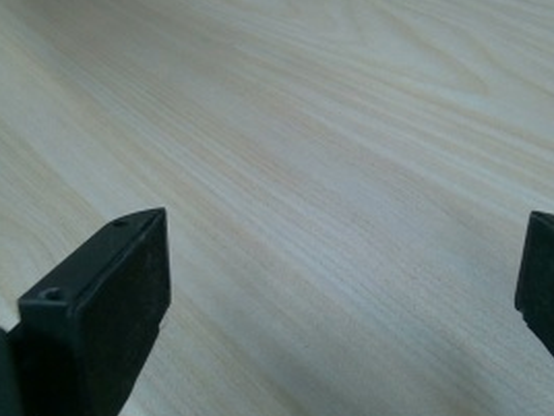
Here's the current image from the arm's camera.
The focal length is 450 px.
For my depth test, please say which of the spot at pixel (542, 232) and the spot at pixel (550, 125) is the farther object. the spot at pixel (550, 125)
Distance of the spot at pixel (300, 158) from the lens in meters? 0.165 metres
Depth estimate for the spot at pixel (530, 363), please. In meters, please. 0.117 metres
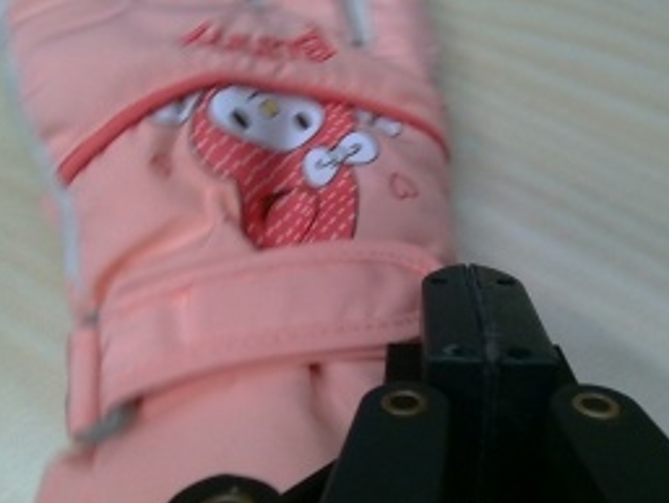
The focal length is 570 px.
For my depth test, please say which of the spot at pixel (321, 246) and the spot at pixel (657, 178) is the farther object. the spot at pixel (657, 178)
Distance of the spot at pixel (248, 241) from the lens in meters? 0.117 metres
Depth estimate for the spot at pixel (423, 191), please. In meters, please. 0.136 metres
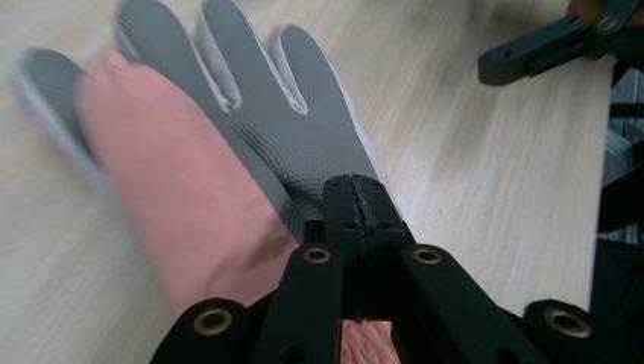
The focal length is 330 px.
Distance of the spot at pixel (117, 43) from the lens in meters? 0.141 metres
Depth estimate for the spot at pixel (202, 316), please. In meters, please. 0.057 metres
